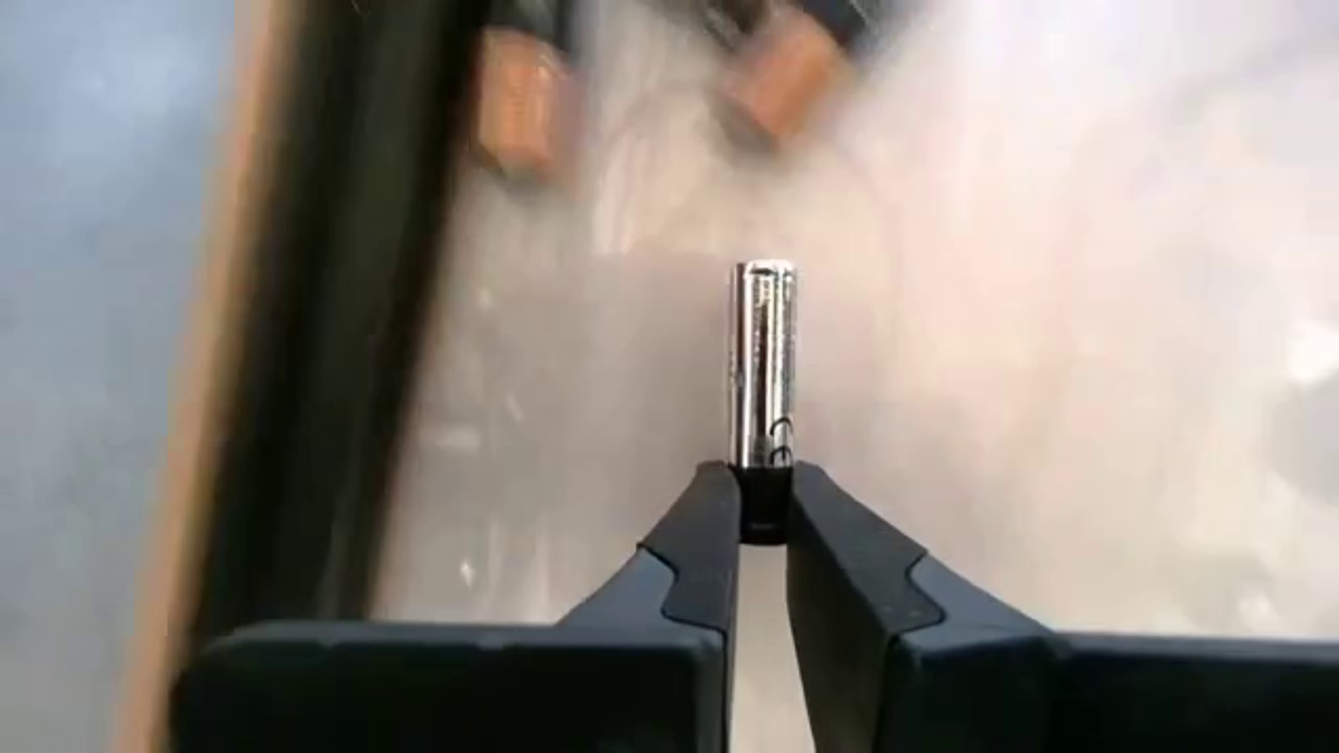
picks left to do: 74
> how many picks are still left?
74 picks
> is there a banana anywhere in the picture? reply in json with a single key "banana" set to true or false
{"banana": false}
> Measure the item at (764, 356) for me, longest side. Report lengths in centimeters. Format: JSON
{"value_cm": 3.2}
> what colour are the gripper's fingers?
they're dark grey to black.
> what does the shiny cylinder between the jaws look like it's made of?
it looks like it has a shiny metal or metallic-wrapped surface.
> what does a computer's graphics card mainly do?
it mainly works out the images that get shown on the screen.
